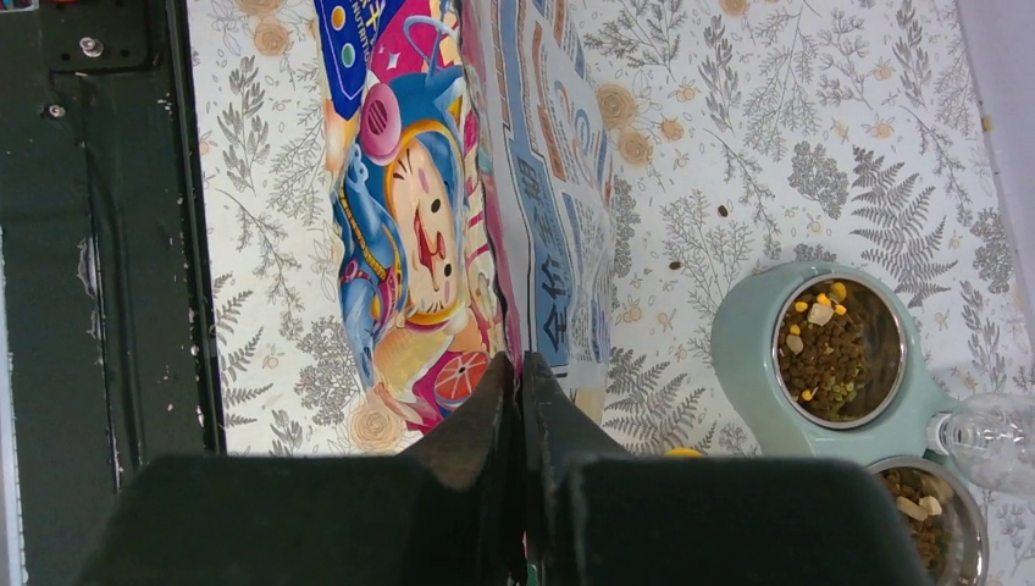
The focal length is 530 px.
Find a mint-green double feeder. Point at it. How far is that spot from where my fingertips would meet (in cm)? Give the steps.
Where the fingertips would meet: at (519, 364), depth ≈ 14.9 cm
Mint-green double feeder: at (892, 408), depth ≈ 40.7 cm
Ahead = object depth − fingertip depth = 40.7 − 14.9 = 25.8 cm
Right of the fingertips ≈ 28.9 cm
Down from the fingertips ≈ 6.7 cm
Straight-line distance = √(ahead² + right² + down²) = √(25.8² + 28.9² + 6.7²) = 39.3 cm
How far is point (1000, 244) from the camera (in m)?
0.495
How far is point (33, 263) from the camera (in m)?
0.374
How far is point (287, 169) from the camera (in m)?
0.411
